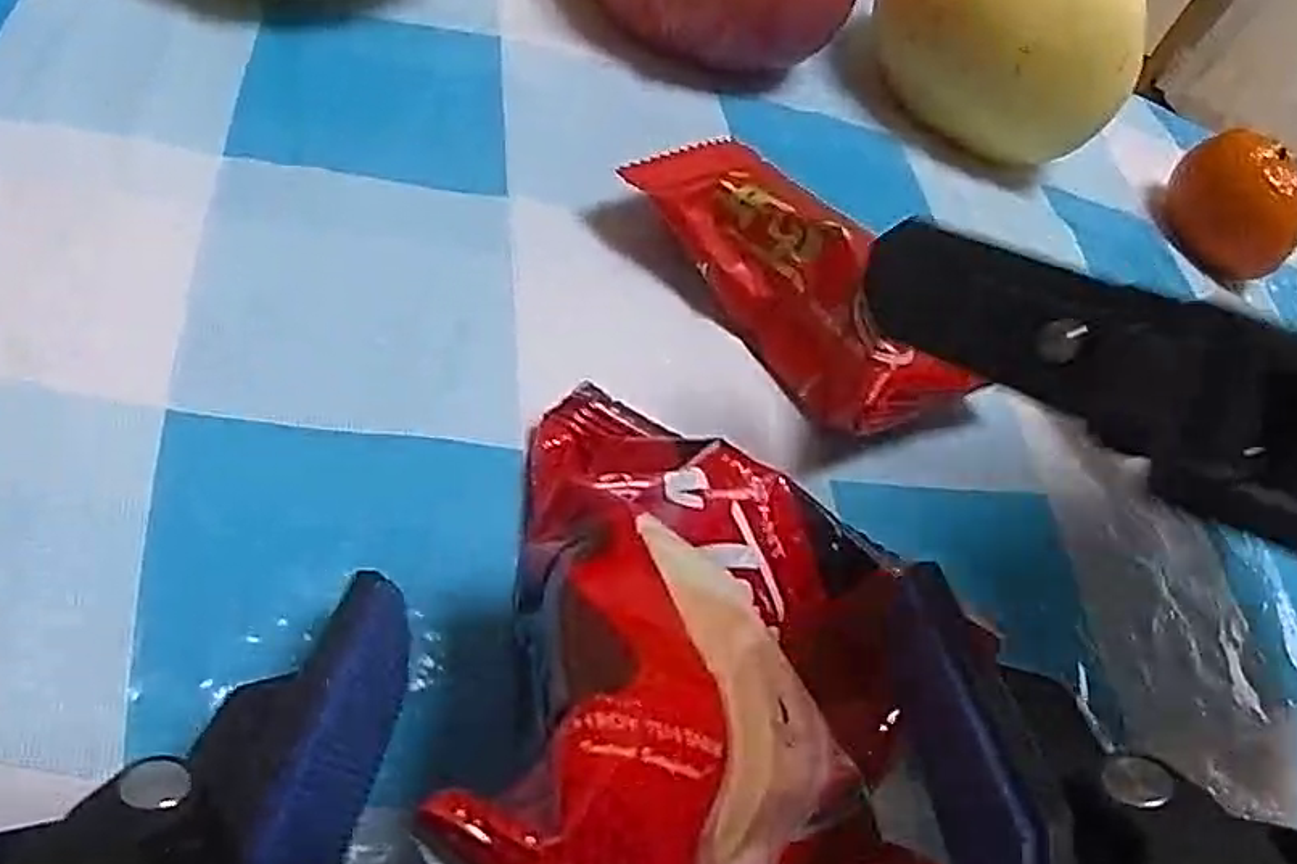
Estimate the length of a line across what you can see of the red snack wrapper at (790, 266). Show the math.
Actual size ≈ 6.7 cm
Edges: (700, 145), (908, 423)
Size in pixels = √((908 - 700)² + (423 - 145)²) = 347 px
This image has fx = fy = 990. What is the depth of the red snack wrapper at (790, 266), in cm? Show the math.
Distance from the camera = focal length × actual size / size in pixels = 990 × 6.7 / 347 = 19.1 cm
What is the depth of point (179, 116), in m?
0.168
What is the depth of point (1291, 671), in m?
0.187
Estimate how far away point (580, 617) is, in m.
0.087
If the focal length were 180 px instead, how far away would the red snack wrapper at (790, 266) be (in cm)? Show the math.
Distance from the camera = focal length × actual size / size in pixels = 180 × 6.7 / 347 = 3.5 cm
